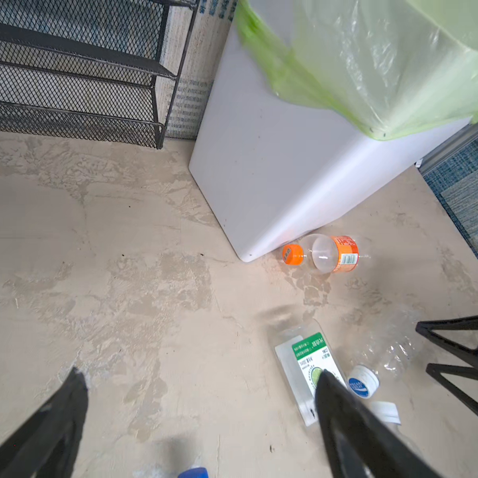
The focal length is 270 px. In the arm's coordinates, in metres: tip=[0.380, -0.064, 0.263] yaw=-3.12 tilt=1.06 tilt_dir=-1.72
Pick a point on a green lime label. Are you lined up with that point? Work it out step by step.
Green lime label: pixel (313, 342)
Going straight down, the gripper lands at: (134, 407)
Gap right in the picture ≈ 0.216 m
Gap up in the picture ≈ 0.064 m
Picture right, in the arm's axes = (cos(yaw), sin(yaw)) = (cos(-3.12), sin(-3.12)) = (-1.000, -0.022)
Picture up, in the arm's axes = (-sin(yaw), cos(yaw)) = (0.022, -1.000)
Move = gap right · picture right + gap up · picture up = 0.216 · (-1.000, -0.022) + 0.064 · (0.022, -1.000) = (-0.215, -0.069) m
Target = tip + move = (0.380, -0.064) + (-0.215, -0.069) = (0.165, -0.133) m
Distance to move = √((-0.215)² + (-0.069)²) = 0.226 m
Lined up (within 0.02 m)? 0.226 ≥ 0.02, so no
